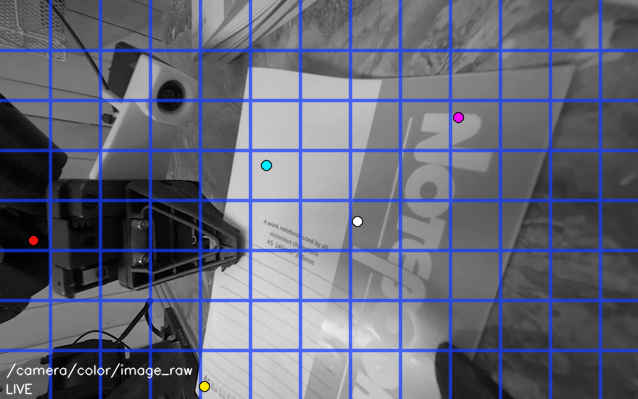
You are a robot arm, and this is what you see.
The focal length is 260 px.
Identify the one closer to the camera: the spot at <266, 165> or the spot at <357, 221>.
The closer one is the spot at <357, 221>.

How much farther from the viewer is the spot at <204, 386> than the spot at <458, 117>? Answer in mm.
The spot at <204, 386> is 74 millimeters farther back.

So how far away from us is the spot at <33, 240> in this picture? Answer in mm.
Somewhere near 185 millimeters.

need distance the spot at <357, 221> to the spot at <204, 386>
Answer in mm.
Close to 151 millimeters.

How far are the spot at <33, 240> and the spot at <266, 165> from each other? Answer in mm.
I get 188 millimeters.

